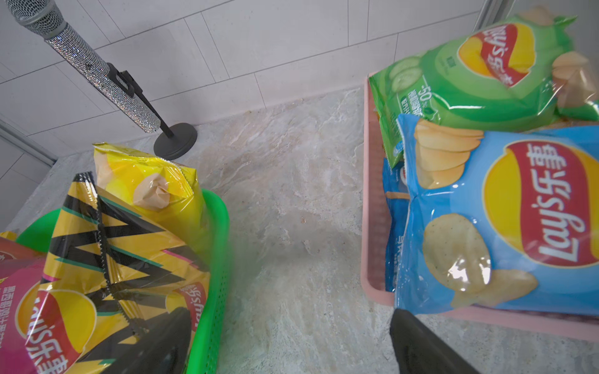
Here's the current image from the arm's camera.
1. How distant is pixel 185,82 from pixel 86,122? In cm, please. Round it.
It's about 33 centimeters.
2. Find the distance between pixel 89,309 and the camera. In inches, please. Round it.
5 inches or so.
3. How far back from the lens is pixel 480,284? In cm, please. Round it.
Close to 14 centimeters.
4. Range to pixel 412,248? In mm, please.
Around 167 millimeters.
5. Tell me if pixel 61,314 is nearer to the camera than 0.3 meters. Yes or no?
Yes
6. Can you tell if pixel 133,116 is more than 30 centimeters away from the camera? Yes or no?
Yes
